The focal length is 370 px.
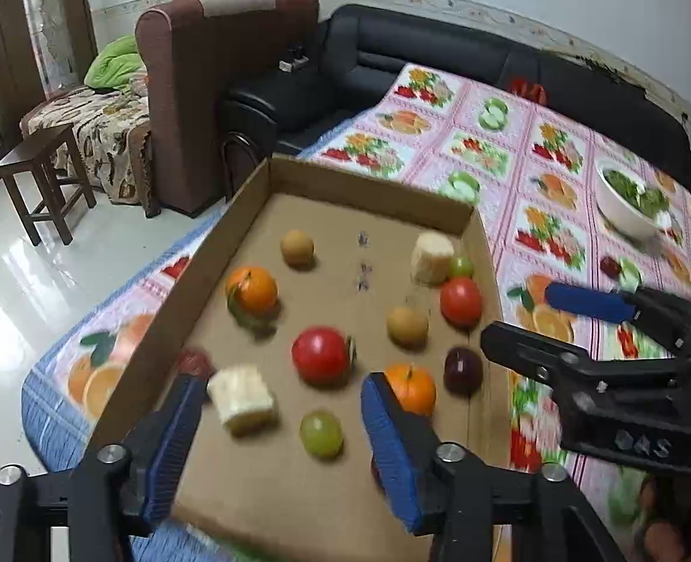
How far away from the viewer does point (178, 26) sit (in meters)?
0.913

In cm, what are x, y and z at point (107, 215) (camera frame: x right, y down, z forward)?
(-113.8, -32.8, 150.4)

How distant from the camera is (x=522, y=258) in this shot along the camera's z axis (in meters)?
0.350

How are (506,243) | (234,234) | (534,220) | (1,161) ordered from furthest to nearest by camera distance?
(1,161)
(534,220)
(506,243)
(234,234)

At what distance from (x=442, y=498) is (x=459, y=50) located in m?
1.648

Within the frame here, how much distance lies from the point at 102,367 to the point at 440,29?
170.2cm

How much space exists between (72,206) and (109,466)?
1.867 m

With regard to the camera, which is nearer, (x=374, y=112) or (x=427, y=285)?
(x=427, y=285)

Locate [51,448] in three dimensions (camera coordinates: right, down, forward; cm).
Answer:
(-18.2, 10.9, 16.2)

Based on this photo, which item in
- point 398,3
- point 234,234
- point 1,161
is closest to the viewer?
point 234,234

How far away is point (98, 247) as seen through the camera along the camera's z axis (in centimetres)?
135.9

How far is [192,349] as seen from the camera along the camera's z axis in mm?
221

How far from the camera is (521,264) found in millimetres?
343

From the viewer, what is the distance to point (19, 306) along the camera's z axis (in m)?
1.079

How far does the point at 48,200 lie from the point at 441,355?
166.9 cm

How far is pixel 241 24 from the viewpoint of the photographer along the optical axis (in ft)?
3.777

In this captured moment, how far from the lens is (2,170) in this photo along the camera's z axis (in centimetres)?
100.5

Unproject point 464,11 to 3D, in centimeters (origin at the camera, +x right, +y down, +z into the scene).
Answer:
(62.1, -123.7, 132.8)

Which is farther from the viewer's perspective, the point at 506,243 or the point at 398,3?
the point at 398,3

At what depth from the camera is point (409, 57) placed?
137.5 cm

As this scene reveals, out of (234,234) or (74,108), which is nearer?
(234,234)

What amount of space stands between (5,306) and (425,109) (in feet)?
5.513

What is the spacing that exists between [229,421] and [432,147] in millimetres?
434
